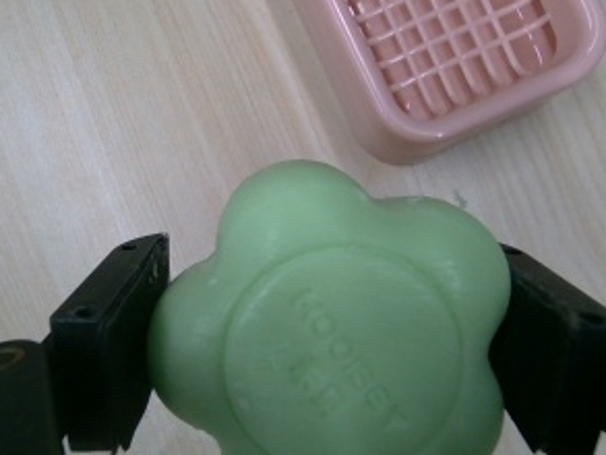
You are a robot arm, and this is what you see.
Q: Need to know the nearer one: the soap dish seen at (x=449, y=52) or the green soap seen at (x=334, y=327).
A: the green soap
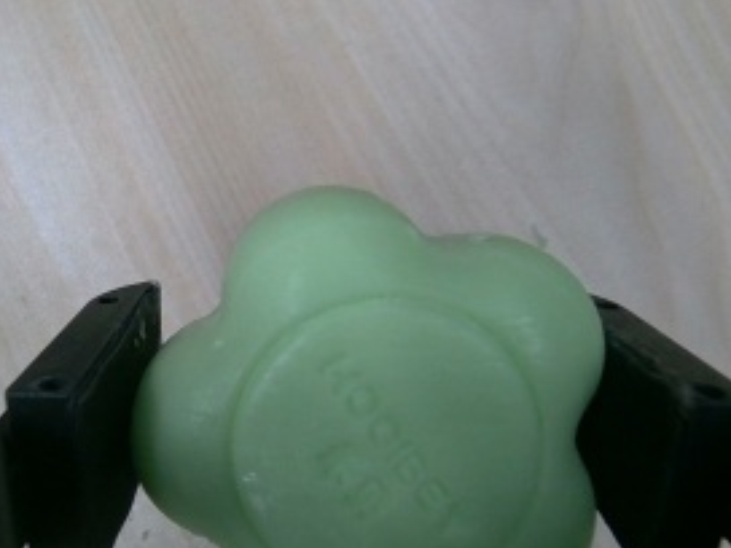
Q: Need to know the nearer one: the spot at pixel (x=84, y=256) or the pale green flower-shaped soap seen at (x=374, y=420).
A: the pale green flower-shaped soap seen at (x=374, y=420)
